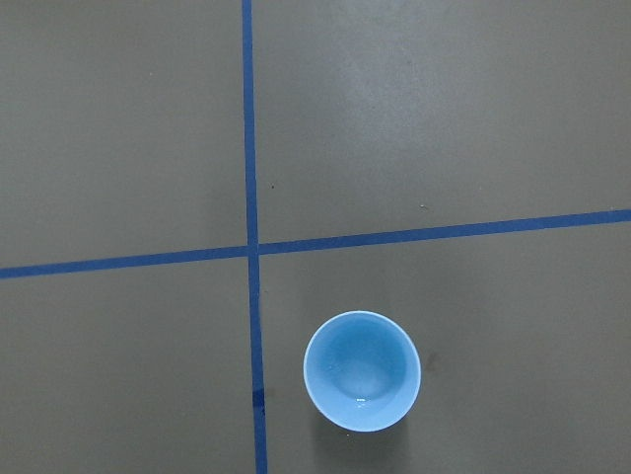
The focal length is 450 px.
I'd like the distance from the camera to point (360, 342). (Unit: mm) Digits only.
376
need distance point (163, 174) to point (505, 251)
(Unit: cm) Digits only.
32.2
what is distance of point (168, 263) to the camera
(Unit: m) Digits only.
0.422
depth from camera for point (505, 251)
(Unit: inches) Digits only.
15.2
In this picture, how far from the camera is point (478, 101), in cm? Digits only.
41.4
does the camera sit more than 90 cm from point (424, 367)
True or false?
False
